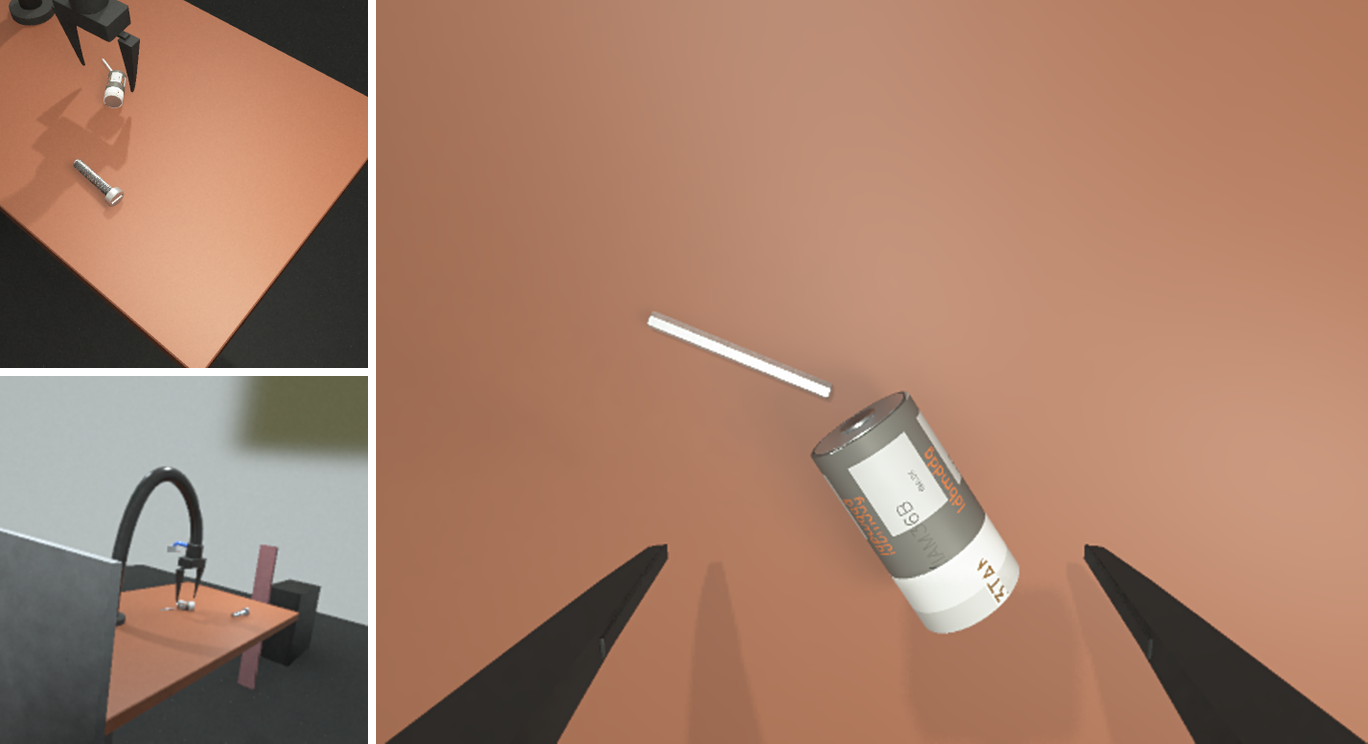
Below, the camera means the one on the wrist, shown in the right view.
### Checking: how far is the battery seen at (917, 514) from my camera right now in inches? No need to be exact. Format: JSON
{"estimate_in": 7}

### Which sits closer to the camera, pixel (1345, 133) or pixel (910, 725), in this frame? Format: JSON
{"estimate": "pixel (1345, 133)"}

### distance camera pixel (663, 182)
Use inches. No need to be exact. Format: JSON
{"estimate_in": 8}

